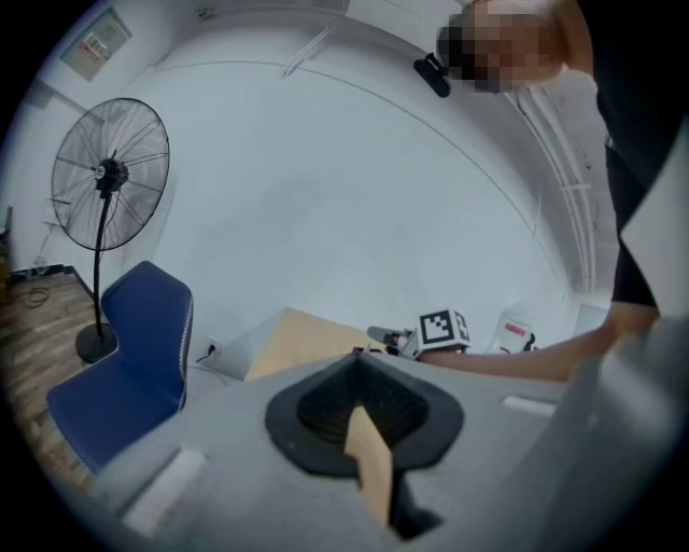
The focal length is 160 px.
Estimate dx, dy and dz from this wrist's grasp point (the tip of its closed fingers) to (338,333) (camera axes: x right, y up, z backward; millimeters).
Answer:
(-65, -215, -574)

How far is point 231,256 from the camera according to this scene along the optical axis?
684 millimetres

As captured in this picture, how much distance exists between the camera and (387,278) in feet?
2.820

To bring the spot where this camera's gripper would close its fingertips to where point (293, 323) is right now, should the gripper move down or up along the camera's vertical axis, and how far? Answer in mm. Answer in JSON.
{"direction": "down", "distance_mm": 154}

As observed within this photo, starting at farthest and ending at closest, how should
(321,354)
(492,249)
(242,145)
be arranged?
(492,249), (242,145), (321,354)

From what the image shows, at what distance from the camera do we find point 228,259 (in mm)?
681

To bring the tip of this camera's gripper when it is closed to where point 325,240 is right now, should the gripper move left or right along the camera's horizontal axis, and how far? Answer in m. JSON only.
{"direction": "left", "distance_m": 0.134}

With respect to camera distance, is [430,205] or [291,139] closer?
[291,139]

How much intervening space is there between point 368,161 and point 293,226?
54.4 cm

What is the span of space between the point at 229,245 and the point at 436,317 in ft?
2.876

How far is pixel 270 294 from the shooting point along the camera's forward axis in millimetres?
741

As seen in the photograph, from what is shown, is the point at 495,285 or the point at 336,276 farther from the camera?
the point at 495,285

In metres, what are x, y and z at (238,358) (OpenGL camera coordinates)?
(-0.620, -0.470, -0.721)

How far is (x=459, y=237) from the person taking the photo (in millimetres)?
952

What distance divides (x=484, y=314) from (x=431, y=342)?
1.307 m

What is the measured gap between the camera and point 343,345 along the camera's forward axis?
593mm

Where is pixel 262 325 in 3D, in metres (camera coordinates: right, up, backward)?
(-0.453, -0.266, -0.740)

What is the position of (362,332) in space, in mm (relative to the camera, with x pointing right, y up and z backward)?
(55, -309, -804)

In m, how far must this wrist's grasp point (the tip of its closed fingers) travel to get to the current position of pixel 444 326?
0.182

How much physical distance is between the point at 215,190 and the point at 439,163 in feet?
4.399

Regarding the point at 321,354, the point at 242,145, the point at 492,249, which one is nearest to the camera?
the point at 321,354

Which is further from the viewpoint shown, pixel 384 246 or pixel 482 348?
pixel 482 348

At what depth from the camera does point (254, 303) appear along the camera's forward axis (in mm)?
726

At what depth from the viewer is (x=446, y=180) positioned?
35.50 inches

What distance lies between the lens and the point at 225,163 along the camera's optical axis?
62.1 centimetres

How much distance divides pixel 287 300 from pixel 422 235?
0.817 m

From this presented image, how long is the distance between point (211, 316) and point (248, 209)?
0.584 m
